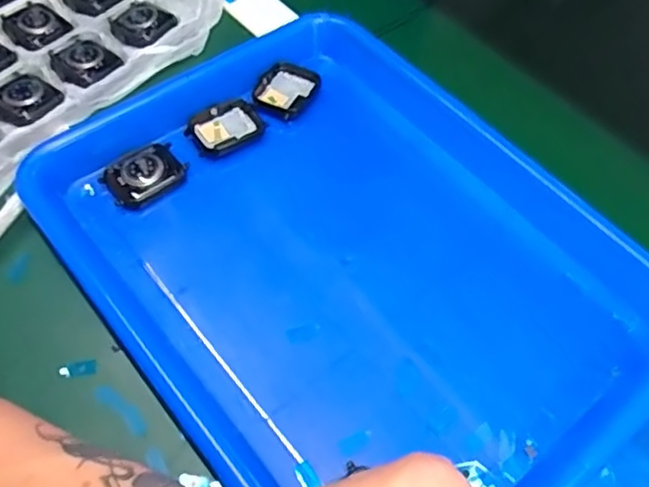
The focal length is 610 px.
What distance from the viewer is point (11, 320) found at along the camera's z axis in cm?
33.6

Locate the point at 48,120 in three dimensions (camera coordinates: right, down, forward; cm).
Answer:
(-17.8, -7.9, 40.2)

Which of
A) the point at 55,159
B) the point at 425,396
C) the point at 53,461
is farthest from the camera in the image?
the point at 55,159

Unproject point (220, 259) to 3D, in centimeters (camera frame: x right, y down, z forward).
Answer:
(-6.0, 1.0, 35.5)

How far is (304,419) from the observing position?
310mm

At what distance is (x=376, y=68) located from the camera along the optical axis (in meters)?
0.423

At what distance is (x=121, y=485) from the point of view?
21.9 centimetres

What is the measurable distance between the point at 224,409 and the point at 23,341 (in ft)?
0.380

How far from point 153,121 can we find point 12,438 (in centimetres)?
22.1

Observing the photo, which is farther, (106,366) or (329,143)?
(329,143)

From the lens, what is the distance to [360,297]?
34.6cm

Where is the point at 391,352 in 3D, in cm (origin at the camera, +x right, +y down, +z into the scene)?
(3.7, 6.0, 33.1)

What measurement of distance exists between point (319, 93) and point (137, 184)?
0.450 feet

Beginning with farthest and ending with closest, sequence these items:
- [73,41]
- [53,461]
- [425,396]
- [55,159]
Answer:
1. [73,41]
2. [55,159]
3. [425,396]
4. [53,461]

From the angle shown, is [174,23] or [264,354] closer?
[264,354]

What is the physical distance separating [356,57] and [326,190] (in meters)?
0.112

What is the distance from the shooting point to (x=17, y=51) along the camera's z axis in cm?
43.8

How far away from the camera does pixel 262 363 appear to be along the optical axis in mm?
325

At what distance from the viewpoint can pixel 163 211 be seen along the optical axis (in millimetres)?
378

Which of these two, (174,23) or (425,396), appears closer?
(425,396)

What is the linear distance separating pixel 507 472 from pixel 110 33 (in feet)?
1.290

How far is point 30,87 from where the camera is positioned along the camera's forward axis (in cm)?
41.6

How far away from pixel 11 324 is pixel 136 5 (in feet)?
0.829
